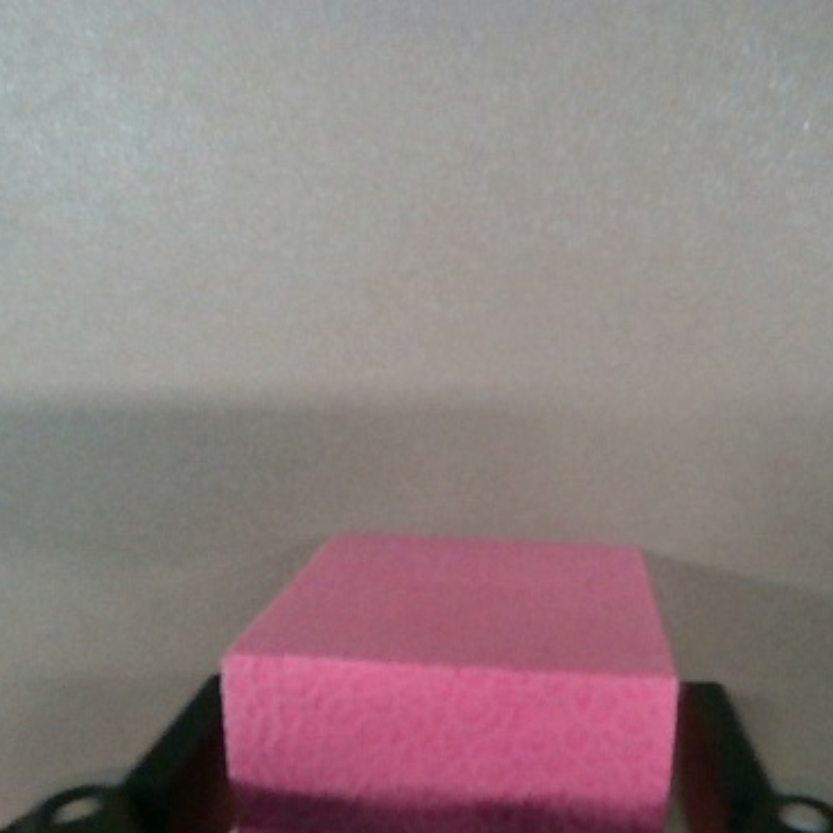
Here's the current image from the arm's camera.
- From the tips of the fingers, how far is it to the pink block located at (452, 705)? Answer in centimeters. Digits only.
= 5
